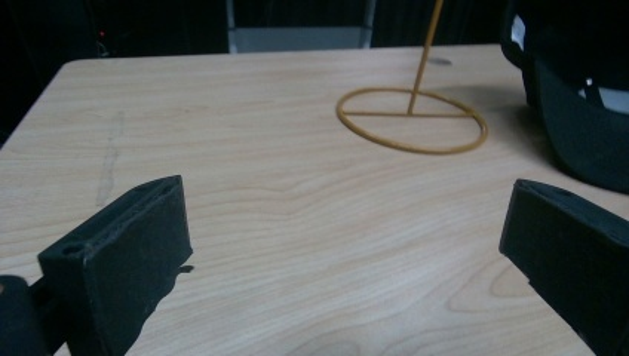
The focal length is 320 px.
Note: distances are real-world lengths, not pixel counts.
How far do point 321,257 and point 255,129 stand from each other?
0.541 ft

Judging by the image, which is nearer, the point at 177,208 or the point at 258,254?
the point at 177,208

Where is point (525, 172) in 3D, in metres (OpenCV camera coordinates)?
(0.183, -0.005, 0.277)

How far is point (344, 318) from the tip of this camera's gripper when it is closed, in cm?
7.5

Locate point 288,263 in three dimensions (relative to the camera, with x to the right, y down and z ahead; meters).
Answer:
(-0.015, 0.048, 0.182)

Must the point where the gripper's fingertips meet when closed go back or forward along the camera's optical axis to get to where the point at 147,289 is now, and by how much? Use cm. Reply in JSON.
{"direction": "back", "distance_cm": 4.3}

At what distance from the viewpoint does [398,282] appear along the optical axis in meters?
0.18

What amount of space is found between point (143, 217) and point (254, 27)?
1802 millimetres

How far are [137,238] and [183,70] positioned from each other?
1.400 feet

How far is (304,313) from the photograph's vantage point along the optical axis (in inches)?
6.21

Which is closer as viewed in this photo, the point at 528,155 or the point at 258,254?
the point at 258,254

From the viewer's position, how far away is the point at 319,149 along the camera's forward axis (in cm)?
28.6

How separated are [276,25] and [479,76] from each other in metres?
1.49

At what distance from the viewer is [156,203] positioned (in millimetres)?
74

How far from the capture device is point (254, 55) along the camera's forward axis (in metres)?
0.51

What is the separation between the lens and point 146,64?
0.45 metres

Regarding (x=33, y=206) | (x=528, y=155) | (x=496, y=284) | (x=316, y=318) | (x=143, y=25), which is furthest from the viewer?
(x=143, y=25)

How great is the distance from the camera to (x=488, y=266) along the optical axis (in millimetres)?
189

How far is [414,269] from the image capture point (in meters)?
0.18

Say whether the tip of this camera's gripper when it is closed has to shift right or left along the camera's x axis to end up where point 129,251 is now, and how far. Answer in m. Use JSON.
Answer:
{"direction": "left", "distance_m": 0.047}

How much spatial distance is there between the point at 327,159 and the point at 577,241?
0.692 feet

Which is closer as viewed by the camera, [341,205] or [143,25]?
[341,205]

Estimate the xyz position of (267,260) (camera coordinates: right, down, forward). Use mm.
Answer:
(-27, 47, 183)

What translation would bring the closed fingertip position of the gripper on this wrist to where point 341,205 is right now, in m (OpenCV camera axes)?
(0.010, 0.011, 0.113)

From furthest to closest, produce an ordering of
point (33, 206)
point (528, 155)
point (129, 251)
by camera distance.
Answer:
1. point (528, 155)
2. point (33, 206)
3. point (129, 251)

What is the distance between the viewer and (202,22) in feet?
5.04

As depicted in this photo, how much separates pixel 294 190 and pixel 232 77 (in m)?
0.25
